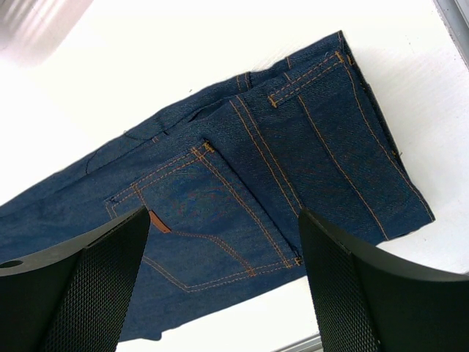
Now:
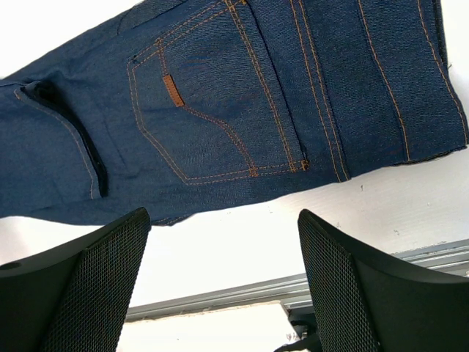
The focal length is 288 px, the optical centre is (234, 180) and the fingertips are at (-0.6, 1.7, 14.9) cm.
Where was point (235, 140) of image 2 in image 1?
[228, 249]
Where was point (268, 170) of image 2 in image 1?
[265, 269]
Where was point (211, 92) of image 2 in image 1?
[196, 219]
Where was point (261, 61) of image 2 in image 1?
[238, 191]
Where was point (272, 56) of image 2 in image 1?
[248, 186]
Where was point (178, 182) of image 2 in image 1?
[179, 292]
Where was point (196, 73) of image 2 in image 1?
[178, 207]
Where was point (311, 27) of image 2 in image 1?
[278, 159]
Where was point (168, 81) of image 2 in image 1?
[151, 215]
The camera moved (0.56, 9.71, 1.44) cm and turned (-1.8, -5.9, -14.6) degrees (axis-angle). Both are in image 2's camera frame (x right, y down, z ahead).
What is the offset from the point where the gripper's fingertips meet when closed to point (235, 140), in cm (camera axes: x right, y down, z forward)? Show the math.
Same point in image 1: (228, 249)
Lens distortion: small
Corrected for the turn = (228, 249) rotated by (1.8, 5.9, 14.6) degrees = (241, 240)
Disparity in y = 240 - 140 = 100 px
Pixels from centre = 240 - 180 = 60 px
Depth = (focal length * move down - pixels from centre * move ahead) / disparity = (288 * 9.71 - 60 * 1.44) / 100 = (2796.48 - 86.4) / 100 = 2710.08 / 100 = 27.1 cm
Right of the camera = (x - centre x) * depth / focal length = (235 - 234) * 27.1 / 288 = 0.1 cm
Down from the camera = (y - centre y) * depth / focal length = (140 - 180) * 27.1 / 288 = -3.8 cm
Offset = (right, down, depth) - fingertips = (0.1, -3.8, 27.1) - (-0.6, 1.7, 14.9) = (0.7, -5.5, 12.2) cm
Between the fingers? no
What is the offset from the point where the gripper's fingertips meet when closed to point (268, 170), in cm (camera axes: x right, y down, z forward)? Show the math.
Same point in image 1: (265, 269)
Lens distortion: small
Corrected for the turn = (265, 269) rotated by (1.8, 5.9, 14.6) degrees = (272, 269)
Disparity in y = 269 - 170 = 99 px
Pixels from centre = 269 - 180 = 89 px
Depth = (focal length * move down - pixels from centre * move ahead) / disparity = (288 * 9.71 - 89 * 1.44) / 99 = (2796.48 - 128.16) / 99 = 2668.32 / 99 = 27.0 cm
Right of the camera = (x - centre x) * depth / focal length = (268 - 234) * 27.0 / 288 = 3.2 cm
Down from the camera = (y - centre y) * depth / focal length = (170 - 180) * 27.0 / 288 = -0.9 cm
Offset = (right, down, depth) - fingertips = (3.2, -0.9, 27.0) - (-0.6, 1.7, 14.9) = (3.8, -2.6, 12.1) cm
Between the fingers? no
